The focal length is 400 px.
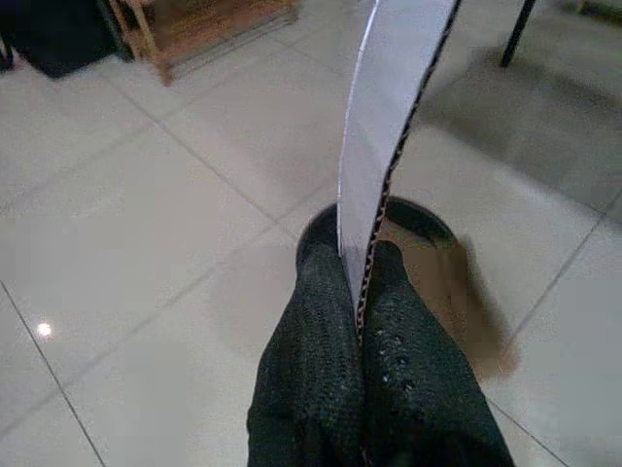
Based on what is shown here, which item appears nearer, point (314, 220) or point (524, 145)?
point (314, 220)

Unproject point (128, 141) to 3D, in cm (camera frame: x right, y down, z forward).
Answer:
(-48.6, -25.4, 102.8)

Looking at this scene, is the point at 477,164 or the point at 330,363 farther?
the point at 477,164

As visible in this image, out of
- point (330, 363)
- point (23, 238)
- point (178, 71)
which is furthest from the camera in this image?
point (178, 71)

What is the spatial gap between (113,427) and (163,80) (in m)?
0.93

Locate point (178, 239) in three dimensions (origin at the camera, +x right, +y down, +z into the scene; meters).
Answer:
(-0.301, 0.005, 0.875)

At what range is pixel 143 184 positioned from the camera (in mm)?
953

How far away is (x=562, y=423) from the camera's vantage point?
656mm

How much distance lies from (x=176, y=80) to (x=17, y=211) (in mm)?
558

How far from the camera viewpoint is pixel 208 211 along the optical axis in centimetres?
91.4

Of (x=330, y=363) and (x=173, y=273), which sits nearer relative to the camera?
(x=330, y=363)

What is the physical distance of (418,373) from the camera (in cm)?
5.7

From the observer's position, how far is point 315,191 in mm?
944

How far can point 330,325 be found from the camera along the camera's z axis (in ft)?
0.21

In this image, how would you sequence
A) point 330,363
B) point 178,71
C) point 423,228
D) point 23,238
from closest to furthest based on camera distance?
point 330,363
point 423,228
point 23,238
point 178,71

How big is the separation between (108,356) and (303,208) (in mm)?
501

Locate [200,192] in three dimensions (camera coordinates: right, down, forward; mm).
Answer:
(-270, -109, 941)

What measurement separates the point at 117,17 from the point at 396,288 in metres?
1.46

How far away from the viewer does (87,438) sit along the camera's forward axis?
66.1 centimetres

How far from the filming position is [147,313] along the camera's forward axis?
30.92 inches

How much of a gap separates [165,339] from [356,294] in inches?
30.31

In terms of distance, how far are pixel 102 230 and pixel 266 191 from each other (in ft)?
1.26

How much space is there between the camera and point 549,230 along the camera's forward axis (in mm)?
883
